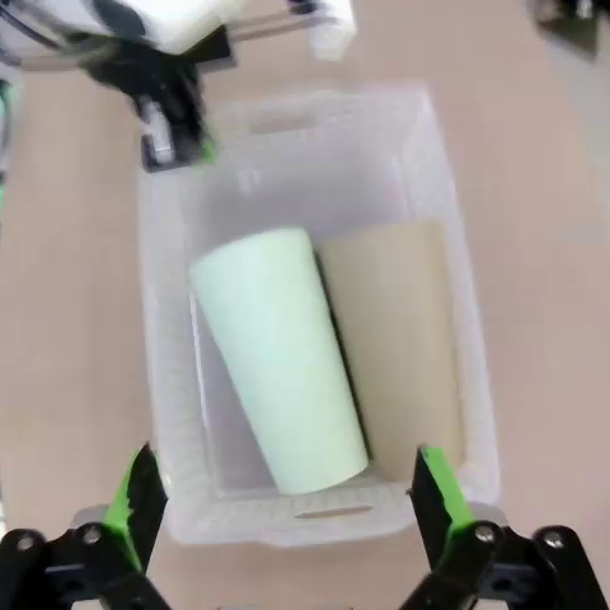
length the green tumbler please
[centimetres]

approximately 15.4 centimetres

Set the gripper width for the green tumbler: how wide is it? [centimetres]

approximately 6.7 centimetres

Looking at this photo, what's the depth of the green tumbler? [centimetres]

approximately 26.1 centimetres

